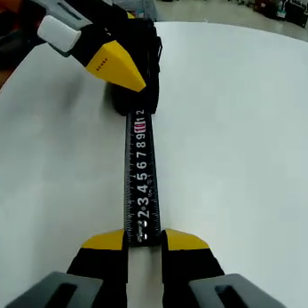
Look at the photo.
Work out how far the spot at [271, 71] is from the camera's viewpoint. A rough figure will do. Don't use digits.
twenty-four centimetres

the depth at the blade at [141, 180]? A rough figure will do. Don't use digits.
thirteen centimetres

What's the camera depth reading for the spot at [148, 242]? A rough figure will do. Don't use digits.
eleven centimetres

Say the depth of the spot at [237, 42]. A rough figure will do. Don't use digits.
twenty-nine centimetres

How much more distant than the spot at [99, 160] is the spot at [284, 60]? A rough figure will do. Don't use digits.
ten centimetres

